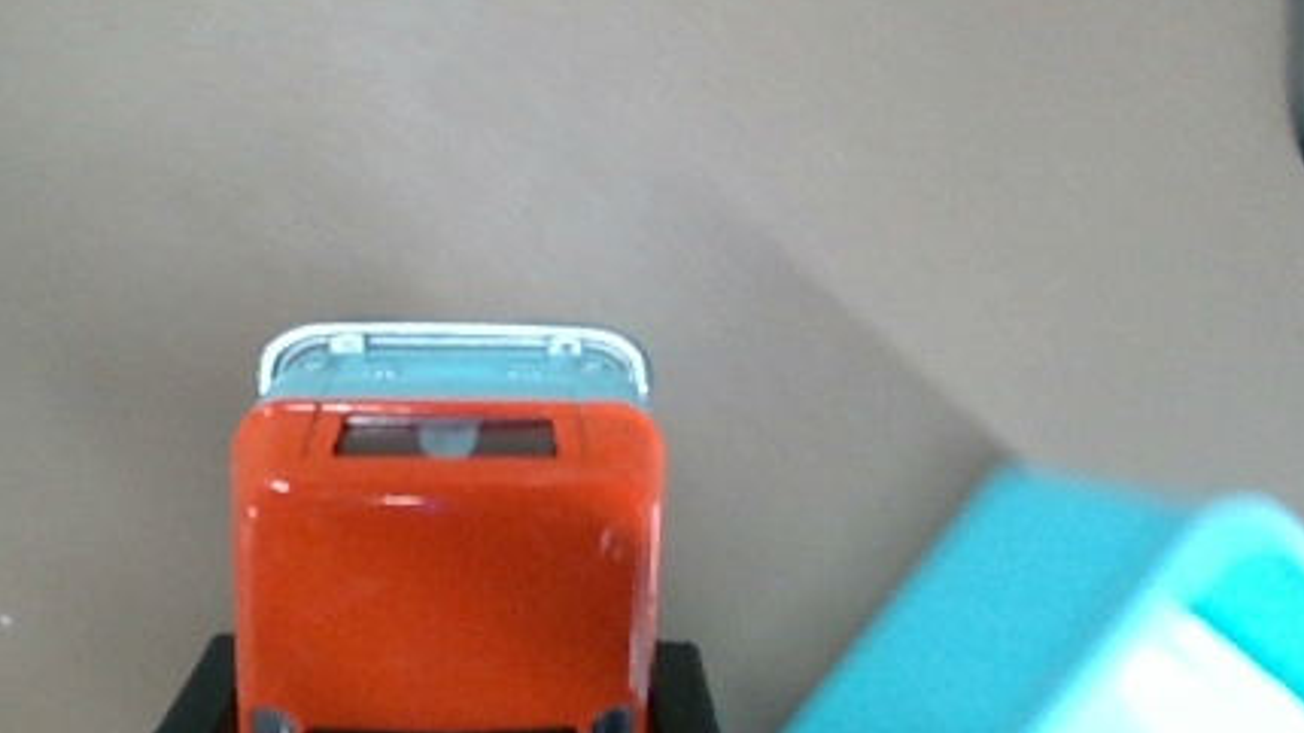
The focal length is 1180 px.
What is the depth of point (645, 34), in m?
0.321
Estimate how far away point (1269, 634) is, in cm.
31.9
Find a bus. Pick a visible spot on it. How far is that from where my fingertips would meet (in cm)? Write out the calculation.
Where the fingertips would meet: pixel (462, 707), depth ≈ 16.4 cm
Bus: pixel (448, 485), depth ≈ 11.6 cm
Ahead = object depth - fingertip depth = 11.6 - 16.4 = -4.8 cm
Right of the fingertips ≈ 0.2 cm
Down from the fingertips ≈ -3.9 cm
Straight-line distance = √(ahead² + right² + down²) = √((-4.8)² + 0.2² + (-3.9)²) = 6.2 cm
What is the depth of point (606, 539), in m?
0.118
